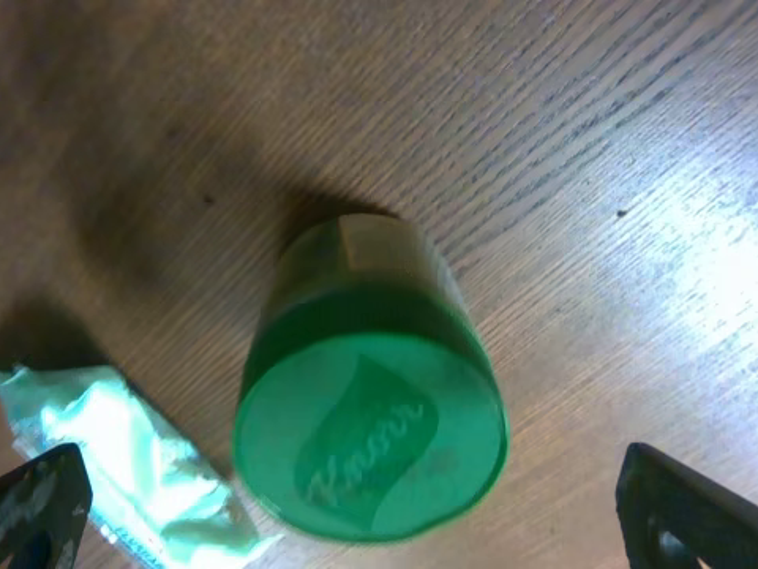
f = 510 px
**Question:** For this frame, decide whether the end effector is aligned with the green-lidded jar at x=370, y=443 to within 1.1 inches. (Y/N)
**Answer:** Y.

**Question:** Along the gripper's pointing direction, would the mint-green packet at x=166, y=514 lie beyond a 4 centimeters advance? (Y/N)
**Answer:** Y.

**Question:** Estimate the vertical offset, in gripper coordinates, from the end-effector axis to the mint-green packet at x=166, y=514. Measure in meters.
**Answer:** 0.090 down

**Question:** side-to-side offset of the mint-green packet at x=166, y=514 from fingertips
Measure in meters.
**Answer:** 0.073 left

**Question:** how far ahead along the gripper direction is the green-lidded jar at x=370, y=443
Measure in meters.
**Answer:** 0.023

